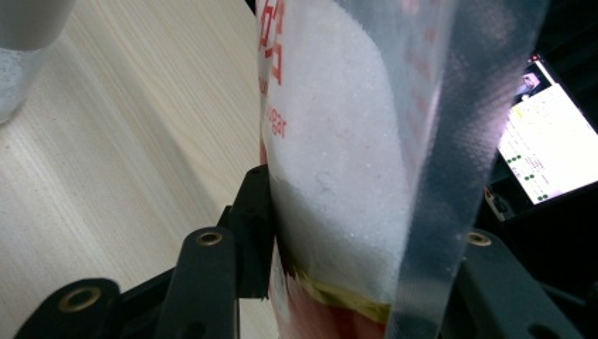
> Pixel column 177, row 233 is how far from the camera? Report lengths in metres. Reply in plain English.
The depth of pixel column 177, row 233 is 0.226 metres.
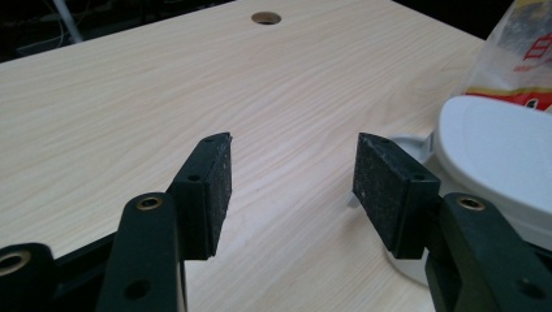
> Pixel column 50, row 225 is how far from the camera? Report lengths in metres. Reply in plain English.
The depth of pixel column 50, row 225 is 0.219 metres.
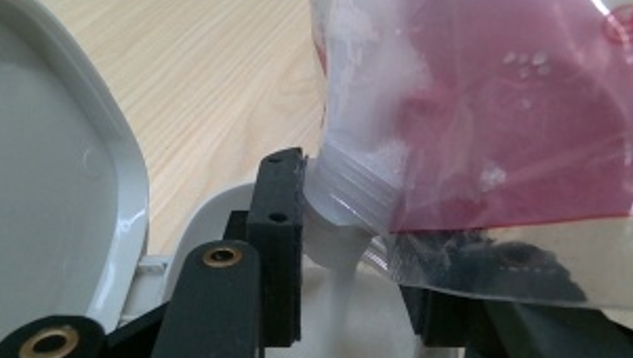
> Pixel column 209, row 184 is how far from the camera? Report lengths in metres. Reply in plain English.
The depth of pixel column 209, row 184 is 0.278 metres.
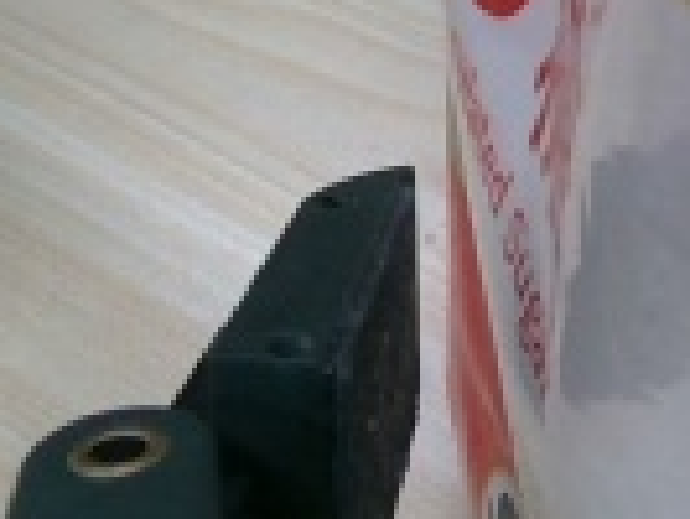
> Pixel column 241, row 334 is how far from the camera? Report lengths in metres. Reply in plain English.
The depth of pixel column 241, row 334 is 0.079 metres.
